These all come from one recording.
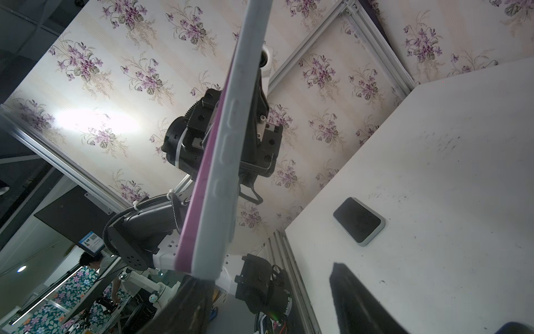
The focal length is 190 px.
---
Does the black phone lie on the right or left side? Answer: right
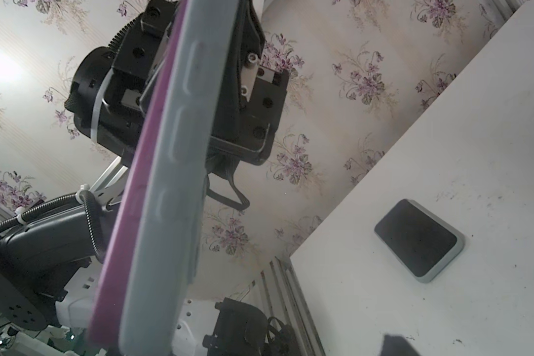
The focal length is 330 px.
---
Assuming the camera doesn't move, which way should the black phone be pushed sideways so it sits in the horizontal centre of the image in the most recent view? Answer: left
